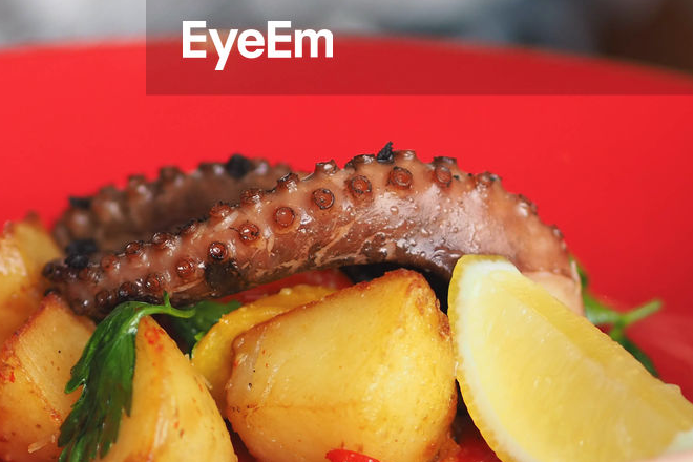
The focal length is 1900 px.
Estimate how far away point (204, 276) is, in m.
0.374
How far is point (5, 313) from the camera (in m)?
0.405
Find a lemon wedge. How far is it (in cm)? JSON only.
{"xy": [558, 379], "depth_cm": 36.1}
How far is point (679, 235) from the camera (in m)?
0.477
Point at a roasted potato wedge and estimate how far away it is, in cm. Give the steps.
Location: (345, 380)
Opposite edges: (232, 423), (449, 340)
Size in the image = sqrt((449 - 232)^2 + (423 - 340)^2) = 232 px
Actual size: about 4.5 cm
Depth = focal length * actual size / size in the image = 1900 * 4.5 / 232 = 36.9 cm
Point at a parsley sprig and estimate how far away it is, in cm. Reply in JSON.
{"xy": [118, 374], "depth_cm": 35.6}
